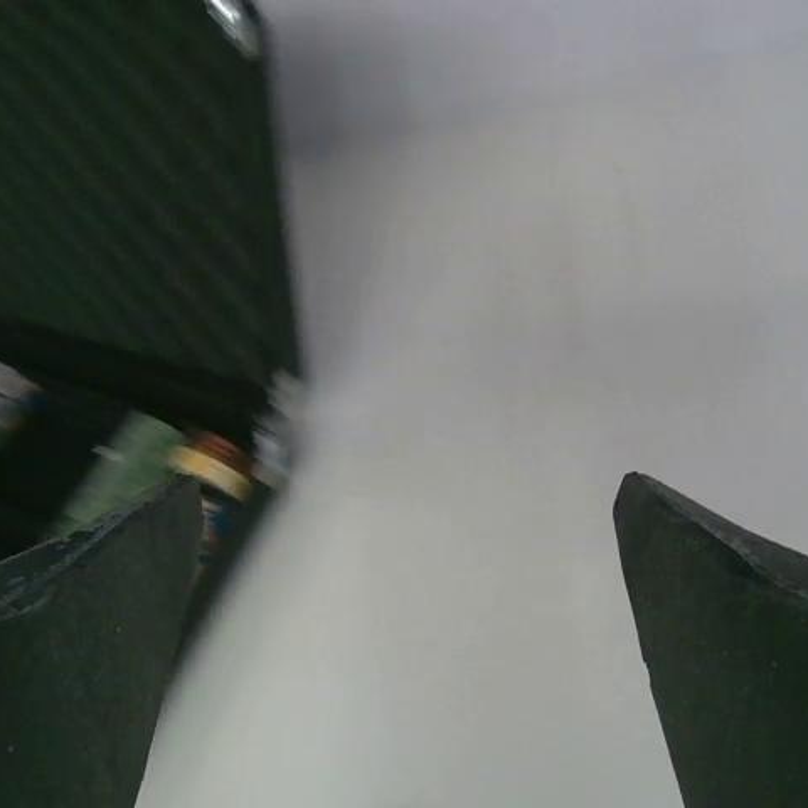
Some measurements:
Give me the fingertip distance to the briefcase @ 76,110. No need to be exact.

Around 33 centimeters.

